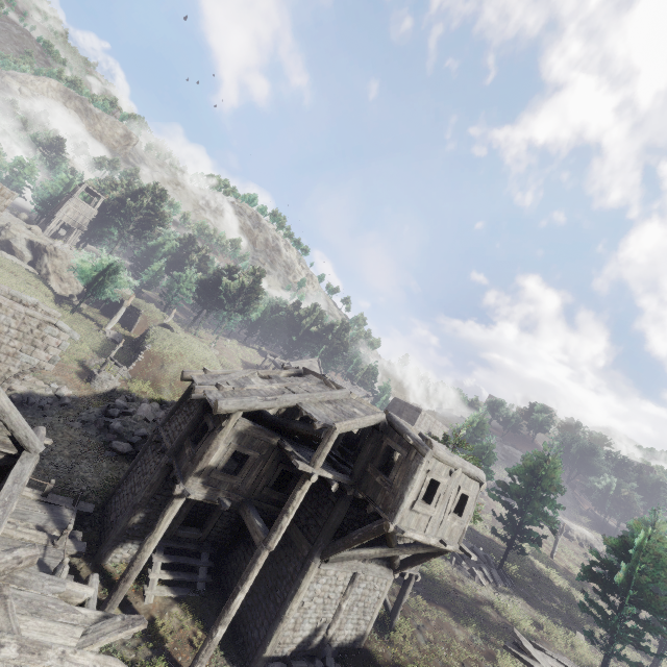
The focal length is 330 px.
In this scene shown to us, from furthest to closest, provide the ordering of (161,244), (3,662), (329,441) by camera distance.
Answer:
1. (161,244)
2. (329,441)
3. (3,662)

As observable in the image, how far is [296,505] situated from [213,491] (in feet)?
11.0

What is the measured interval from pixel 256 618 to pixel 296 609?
6.05ft

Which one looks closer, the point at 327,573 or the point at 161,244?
the point at 327,573

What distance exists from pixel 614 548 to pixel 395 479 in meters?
18.4

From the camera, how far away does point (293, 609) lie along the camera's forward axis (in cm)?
1191

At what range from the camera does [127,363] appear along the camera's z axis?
29141mm

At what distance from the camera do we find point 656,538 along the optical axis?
18.9 metres

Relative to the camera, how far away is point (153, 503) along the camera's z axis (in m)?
13.5

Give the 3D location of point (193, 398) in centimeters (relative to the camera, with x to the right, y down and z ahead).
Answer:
(-553, 257, 1316)

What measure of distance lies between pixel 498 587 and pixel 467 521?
667 inches

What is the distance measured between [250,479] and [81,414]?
13.5 metres

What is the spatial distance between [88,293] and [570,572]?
60.3m

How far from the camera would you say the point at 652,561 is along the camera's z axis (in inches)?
730

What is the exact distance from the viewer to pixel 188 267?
58.9 metres

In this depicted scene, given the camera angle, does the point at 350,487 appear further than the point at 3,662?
Yes

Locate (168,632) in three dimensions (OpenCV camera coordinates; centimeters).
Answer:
(-572, 1034, 1155)

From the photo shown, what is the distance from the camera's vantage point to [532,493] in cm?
2769

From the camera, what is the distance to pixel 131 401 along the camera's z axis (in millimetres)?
23828

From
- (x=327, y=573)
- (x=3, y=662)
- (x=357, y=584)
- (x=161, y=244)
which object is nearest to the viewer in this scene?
(x=3, y=662)

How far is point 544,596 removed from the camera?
27.1 meters

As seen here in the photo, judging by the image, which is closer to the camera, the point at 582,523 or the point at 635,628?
the point at 635,628

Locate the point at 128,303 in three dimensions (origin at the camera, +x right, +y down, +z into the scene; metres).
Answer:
(-21.51, -3.12, 35.03)
